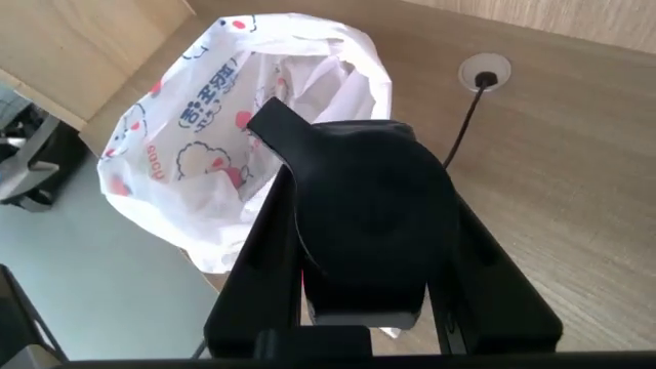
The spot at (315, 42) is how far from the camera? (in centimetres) Around 37.6 cm
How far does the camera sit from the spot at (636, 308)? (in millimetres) Around 270 mm
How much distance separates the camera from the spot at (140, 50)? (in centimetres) Around 65.0 cm
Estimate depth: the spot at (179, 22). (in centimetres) Around 67.2 cm
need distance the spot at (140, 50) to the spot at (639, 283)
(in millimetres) Around 802 mm
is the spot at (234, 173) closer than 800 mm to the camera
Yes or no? Yes
